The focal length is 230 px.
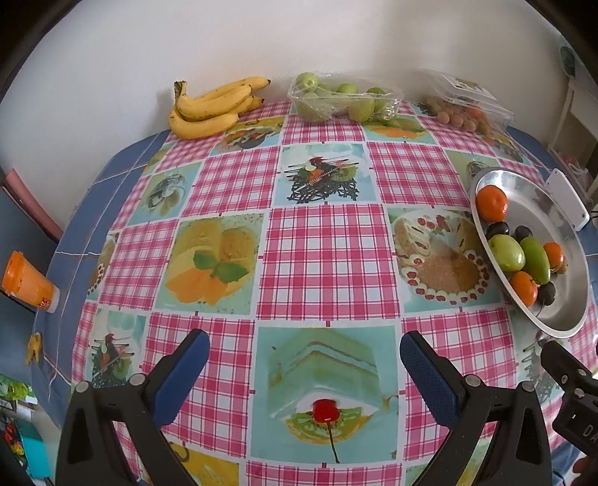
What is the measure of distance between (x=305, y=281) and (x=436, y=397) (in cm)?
15.1

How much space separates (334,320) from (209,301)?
119mm

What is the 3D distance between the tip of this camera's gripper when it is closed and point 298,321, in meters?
0.06

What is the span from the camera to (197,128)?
351mm

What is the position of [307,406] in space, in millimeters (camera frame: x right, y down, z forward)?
(4, 110, 151)

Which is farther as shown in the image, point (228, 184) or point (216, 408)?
point (228, 184)

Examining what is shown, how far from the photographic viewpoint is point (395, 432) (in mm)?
130

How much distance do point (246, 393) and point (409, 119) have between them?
47.3cm

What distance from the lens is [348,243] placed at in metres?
0.22

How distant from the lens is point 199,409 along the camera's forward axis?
0.507 ft

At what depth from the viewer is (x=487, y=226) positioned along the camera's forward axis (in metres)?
0.20

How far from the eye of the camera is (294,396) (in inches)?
6.18

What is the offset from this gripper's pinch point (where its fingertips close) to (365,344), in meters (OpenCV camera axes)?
(0.050, 0.030, 0.041)

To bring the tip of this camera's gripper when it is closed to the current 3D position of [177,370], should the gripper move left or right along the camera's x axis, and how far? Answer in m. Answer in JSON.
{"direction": "left", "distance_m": 0.048}

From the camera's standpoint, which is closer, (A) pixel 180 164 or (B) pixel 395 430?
(B) pixel 395 430

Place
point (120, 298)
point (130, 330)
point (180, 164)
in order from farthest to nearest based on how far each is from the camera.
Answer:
point (180, 164) > point (120, 298) > point (130, 330)

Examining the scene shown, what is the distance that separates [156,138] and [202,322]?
1.744 feet

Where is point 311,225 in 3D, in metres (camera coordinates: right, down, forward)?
(0.009, -0.038, 0.232)

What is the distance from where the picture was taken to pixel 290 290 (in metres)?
0.20

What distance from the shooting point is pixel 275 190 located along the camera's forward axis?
266 millimetres

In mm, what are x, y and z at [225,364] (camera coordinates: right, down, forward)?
(-66, 86, 175)

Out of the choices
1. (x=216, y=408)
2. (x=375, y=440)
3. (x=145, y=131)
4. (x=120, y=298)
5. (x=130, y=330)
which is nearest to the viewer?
(x=375, y=440)

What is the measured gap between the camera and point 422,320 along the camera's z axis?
173mm

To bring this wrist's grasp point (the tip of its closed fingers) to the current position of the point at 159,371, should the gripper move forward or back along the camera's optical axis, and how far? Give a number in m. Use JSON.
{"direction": "back", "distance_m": 0.063}

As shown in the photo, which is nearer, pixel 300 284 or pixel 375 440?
pixel 375 440

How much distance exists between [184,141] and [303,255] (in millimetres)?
393

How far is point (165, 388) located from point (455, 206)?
304 mm
